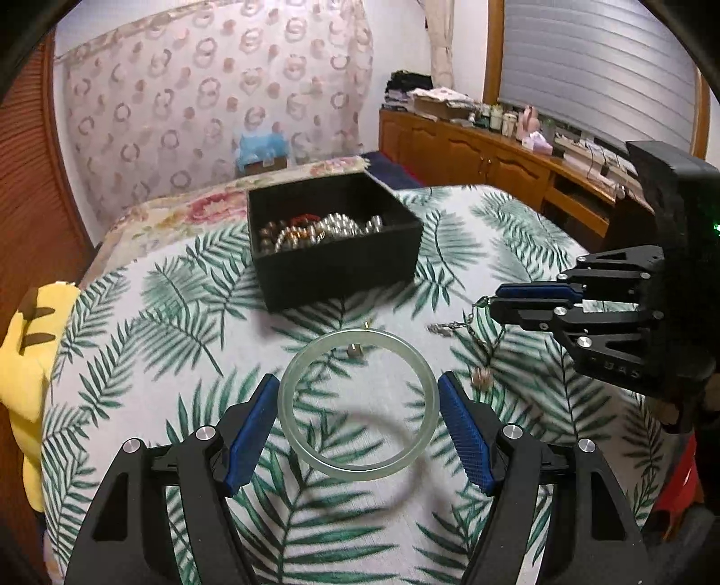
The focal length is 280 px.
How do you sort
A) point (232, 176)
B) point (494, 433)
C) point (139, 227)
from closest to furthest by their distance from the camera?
point (494, 433) → point (139, 227) → point (232, 176)

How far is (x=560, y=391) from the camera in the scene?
0.161 metres

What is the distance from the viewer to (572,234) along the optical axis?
1.177 metres

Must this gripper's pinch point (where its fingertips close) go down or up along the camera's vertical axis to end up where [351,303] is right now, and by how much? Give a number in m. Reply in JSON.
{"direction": "up", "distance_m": 0.037}

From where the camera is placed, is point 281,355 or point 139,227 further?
point 139,227

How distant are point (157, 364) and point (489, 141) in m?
1.608

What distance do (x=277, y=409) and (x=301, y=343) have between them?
82 millimetres

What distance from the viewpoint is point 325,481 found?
12.7 cm

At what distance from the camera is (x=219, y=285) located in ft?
0.756

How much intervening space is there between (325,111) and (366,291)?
6.744ft

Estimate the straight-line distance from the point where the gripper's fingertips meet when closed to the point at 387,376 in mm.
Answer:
48

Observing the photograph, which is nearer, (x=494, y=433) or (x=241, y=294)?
(x=494, y=433)

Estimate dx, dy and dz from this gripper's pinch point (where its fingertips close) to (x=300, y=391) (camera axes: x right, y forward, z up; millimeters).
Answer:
(-37, 34, -18)

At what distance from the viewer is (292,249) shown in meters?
0.173

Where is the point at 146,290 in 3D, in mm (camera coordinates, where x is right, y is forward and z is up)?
(-221, 224, 17)

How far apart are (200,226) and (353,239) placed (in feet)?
3.085

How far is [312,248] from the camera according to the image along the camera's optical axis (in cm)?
17.8

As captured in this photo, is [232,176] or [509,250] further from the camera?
[232,176]

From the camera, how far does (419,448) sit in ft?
0.348

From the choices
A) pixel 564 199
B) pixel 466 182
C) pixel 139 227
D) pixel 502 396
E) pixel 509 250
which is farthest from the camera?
pixel 466 182

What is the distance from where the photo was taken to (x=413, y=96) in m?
1.473

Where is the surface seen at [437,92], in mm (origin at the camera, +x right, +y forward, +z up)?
(514, 1387, 1425)

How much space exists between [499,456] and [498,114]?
6.420 feet

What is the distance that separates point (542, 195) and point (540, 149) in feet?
0.909

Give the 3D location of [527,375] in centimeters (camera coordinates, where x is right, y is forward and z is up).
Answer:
(12.3, 17.3, -5.1)

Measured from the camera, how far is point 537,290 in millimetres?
149

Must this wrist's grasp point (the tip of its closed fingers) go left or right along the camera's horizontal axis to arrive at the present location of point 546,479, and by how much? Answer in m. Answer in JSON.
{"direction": "right", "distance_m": 0.057}
